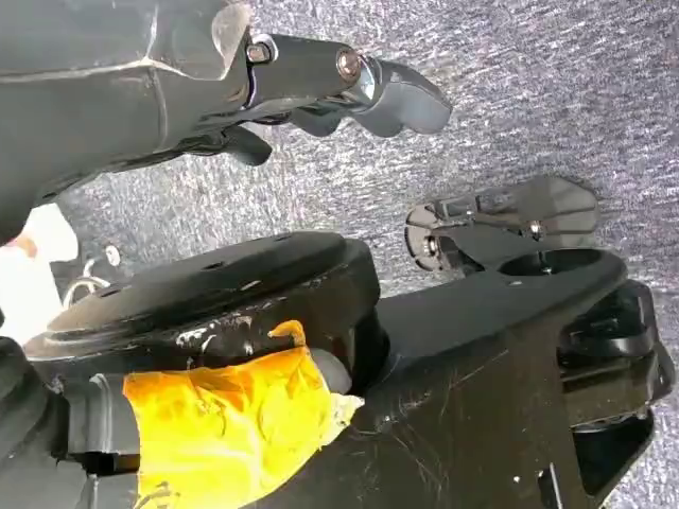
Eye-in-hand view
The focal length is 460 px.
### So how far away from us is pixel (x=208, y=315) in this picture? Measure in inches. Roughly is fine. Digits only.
5

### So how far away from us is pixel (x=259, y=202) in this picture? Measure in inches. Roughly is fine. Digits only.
41

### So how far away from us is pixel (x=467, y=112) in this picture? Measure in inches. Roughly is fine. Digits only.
31

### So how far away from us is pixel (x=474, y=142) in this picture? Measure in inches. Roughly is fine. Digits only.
31

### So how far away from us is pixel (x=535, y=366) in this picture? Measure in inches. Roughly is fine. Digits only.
7

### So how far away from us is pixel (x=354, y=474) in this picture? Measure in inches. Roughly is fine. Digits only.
5

